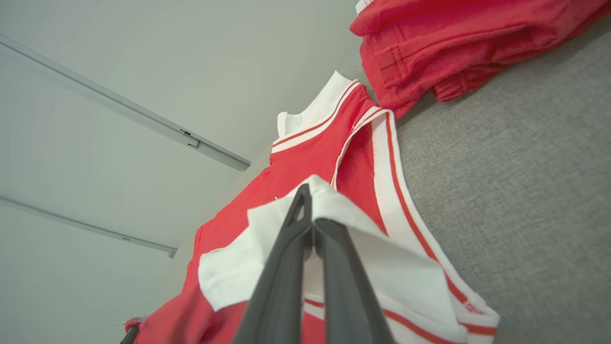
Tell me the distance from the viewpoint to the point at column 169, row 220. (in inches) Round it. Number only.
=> 44
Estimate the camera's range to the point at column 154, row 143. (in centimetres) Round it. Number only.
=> 77
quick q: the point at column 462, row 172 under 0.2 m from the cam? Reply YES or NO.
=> YES
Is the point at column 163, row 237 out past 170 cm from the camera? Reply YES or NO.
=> NO
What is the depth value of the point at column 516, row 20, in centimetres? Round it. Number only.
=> 10
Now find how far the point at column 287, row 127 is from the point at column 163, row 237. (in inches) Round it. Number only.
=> 50
